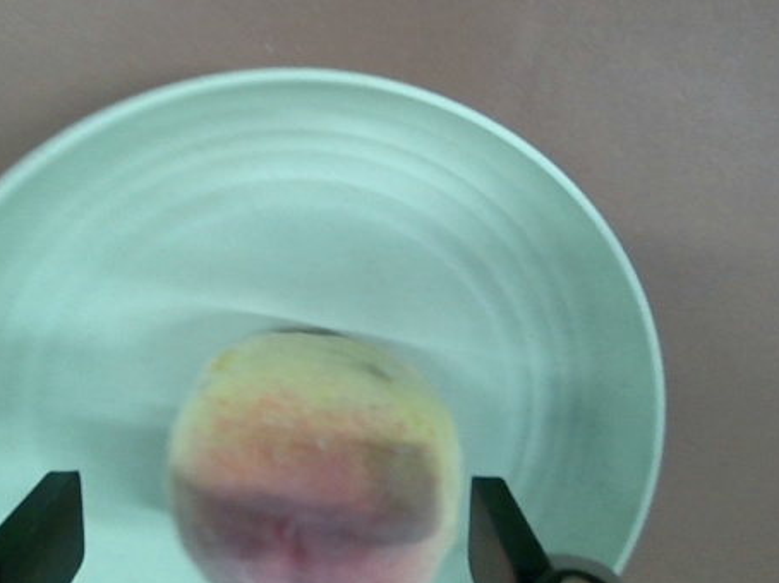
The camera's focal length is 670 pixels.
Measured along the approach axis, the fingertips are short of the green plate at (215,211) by 40 mm.
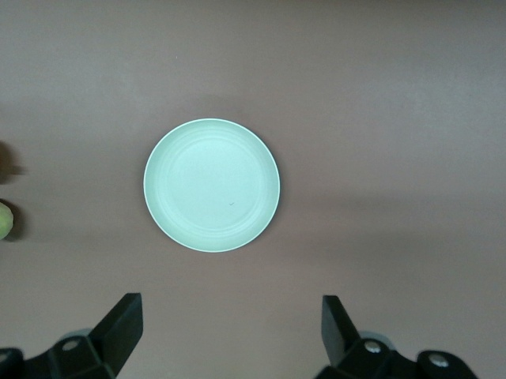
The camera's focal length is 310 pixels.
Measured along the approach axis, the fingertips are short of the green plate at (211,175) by 370 mm.
